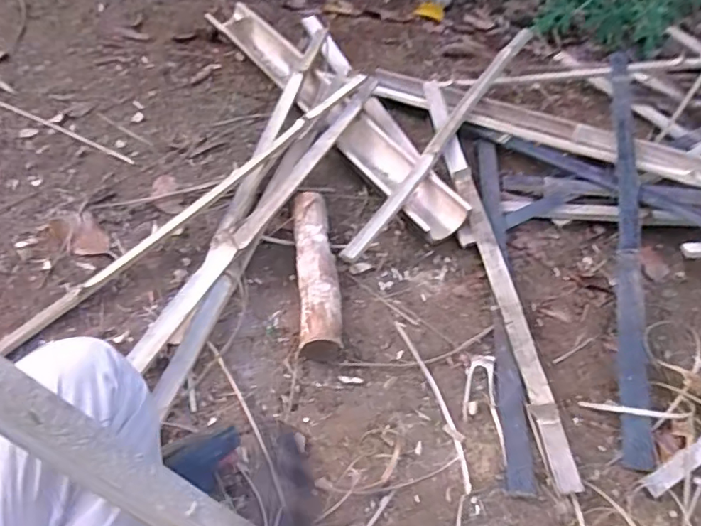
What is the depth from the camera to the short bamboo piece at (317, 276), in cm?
89.6
